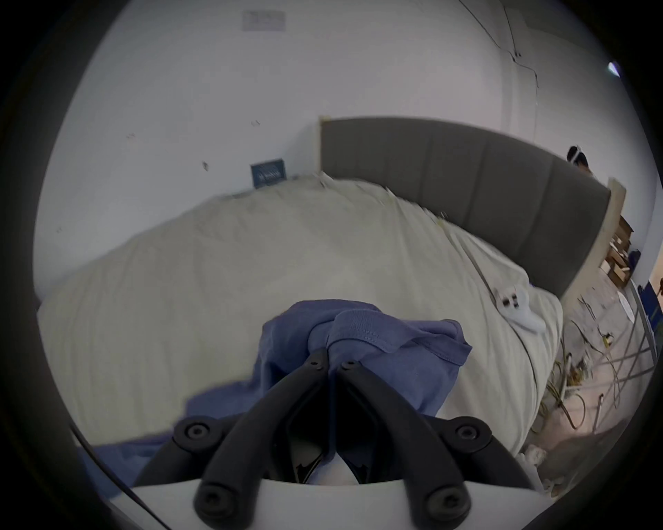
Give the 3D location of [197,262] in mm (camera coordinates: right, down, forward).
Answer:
(-323, -7, 398)

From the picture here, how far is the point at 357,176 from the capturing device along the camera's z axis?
73.4cm

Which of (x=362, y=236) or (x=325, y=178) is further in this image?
(x=325, y=178)

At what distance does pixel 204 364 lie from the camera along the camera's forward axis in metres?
0.22

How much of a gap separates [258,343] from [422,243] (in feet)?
1.28

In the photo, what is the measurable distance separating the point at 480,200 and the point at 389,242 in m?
0.26

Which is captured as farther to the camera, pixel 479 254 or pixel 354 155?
pixel 354 155

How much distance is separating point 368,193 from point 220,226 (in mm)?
503

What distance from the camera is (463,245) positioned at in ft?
1.30

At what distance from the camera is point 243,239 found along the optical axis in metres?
0.47

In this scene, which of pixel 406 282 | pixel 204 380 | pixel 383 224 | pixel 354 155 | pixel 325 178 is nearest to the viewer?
pixel 204 380

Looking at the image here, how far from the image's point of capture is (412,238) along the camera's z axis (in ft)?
1.41

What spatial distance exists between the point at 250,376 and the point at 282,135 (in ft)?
3.42

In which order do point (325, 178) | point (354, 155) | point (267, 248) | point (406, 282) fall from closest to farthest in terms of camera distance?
point (406, 282) → point (267, 248) → point (354, 155) → point (325, 178)

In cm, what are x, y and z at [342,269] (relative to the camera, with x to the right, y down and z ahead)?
(1.9, 0.6, 36.3)

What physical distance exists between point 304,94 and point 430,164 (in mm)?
808

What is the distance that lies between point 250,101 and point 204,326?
974mm

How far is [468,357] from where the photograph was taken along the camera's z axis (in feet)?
0.72

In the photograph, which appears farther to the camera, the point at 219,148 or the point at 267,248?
the point at 219,148

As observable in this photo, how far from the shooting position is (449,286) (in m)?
0.32

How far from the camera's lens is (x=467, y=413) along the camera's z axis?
160 millimetres

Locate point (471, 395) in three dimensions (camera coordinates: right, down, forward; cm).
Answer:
(18.5, 17.2, 17.7)

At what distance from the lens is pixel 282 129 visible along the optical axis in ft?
2.71
